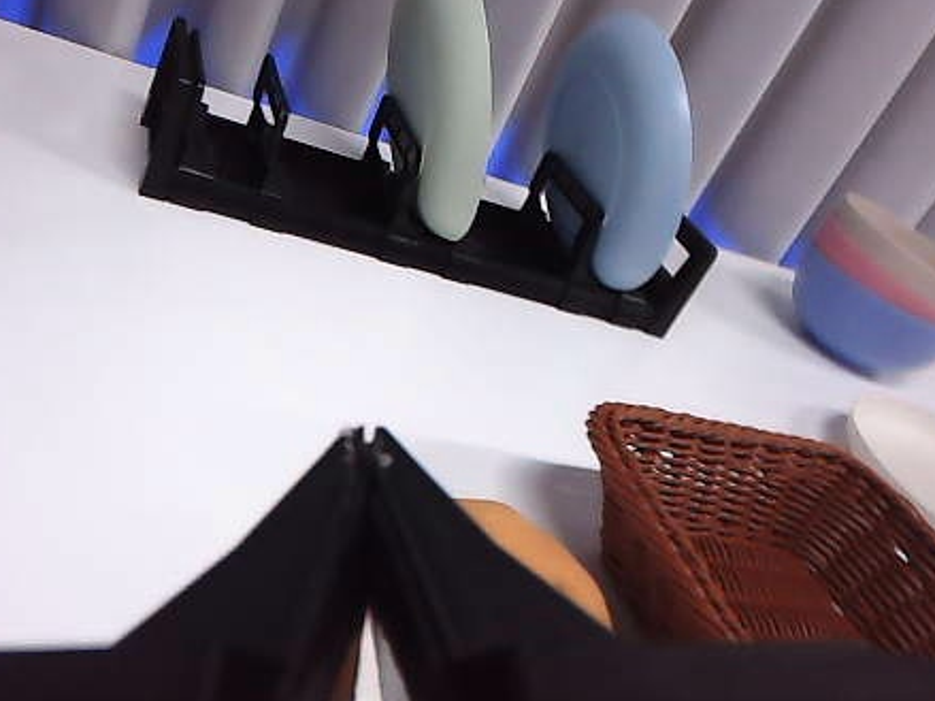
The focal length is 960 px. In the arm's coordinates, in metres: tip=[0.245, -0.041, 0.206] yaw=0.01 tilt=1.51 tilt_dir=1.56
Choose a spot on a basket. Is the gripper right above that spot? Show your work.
Basket: at (744, 531)
Spot straight below the gripper: below the image
Gap right in the image ≈ 0.277 m
Gap up in the image ≈ 0.287 m
Image right, in the arm's axes = (cos(yaw), sin(yaw)) = (cos(0.01), sin(0.01)) = (1.000, 0.010)
Image up, in the arm's axes = (-sin(yaw), cos(yaw)) = (-0.010, 1.000)
Move = gap right · image right + gap up · image up = 0.277 · (1.000, 0.010) + 0.287 · (-0.010, 1.000) = (0.274, 0.290) m
Target = tip + move = (0.245, -0.041) + (0.274, 0.290) = (0.519, 0.249) m
Distance to move = √(0.274² + 0.290²) = 0.399 m
Lined up (within 0.02 m)? 0.399 ≥ 0.02, so no
